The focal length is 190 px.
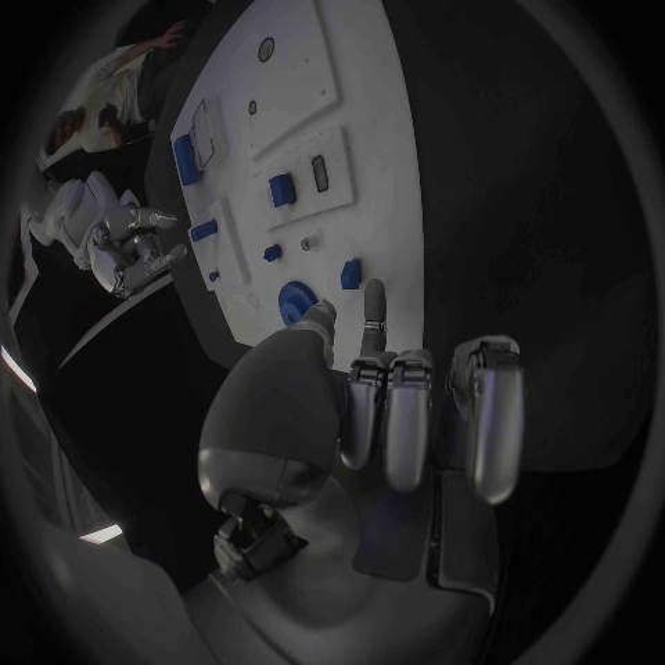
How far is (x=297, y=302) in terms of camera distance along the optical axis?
210mm

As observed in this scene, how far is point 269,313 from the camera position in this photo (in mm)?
275

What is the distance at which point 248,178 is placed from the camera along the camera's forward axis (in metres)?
0.18

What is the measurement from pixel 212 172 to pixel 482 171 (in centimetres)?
31.5

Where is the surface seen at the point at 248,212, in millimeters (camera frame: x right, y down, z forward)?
(-108, -121, 202)

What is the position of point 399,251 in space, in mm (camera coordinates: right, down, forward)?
(53, -54, 144)

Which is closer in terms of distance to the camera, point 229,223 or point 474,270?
point 474,270

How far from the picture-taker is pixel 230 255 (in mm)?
237

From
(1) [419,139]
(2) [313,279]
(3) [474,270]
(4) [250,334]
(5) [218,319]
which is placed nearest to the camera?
(1) [419,139]

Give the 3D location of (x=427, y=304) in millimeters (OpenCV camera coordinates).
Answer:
(84, -22, 159)

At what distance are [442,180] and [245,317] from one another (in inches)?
12.88

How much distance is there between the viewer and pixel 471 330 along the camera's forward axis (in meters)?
0.15

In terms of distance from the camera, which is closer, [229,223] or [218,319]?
[229,223]

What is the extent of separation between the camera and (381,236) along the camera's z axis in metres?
0.15

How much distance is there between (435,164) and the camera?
10.4 cm

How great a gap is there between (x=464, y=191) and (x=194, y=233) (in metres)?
0.30

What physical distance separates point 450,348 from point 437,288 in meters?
0.05

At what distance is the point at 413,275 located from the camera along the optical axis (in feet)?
0.48

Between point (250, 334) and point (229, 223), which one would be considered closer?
point (229, 223)

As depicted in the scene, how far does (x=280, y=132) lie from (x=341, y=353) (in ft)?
0.67

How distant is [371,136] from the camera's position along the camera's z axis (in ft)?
0.36

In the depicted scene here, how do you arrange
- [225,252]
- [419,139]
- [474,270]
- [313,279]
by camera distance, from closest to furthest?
[419,139] → [474,270] → [313,279] → [225,252]

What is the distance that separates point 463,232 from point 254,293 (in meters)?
0.27
